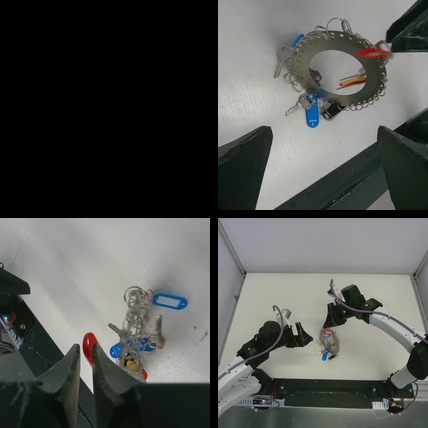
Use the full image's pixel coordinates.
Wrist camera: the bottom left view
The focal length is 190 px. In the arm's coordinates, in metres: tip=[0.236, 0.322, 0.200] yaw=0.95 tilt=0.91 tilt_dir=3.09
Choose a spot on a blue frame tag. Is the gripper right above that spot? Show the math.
Blue frame tag: at (170, 301)
Going straight down, the gripper lands at: (152, 321)
Offset right in the picture ≈ 0.026 m
Offset up in the picture ≈ 0.031 m
Picture right, in the arm's axes = (cos(yaw), sin(yaw)) = (cos(0.95), sin(0.95)) = (0.582, 0.813)
Picture up, in the arm's axes = (-sin(yaw), cos(yaw)) = (-0.813, 0.582)
Move = offset right × picture right + offset up × picture up = 0.026 × (0.582, 0.813) + 0.031 × (-0.813, 0.582) = (-0.010, 0.039) m
New position = tip + move = (0.236, 0.322) + (-0.010, 0.039) = (0.226, 0.361) m
Distance to move = √((-0.010)² + 0.039²) = 0.040 m
Lined up (within 0.02 m)? 0.040 ≥ 0.02, so no
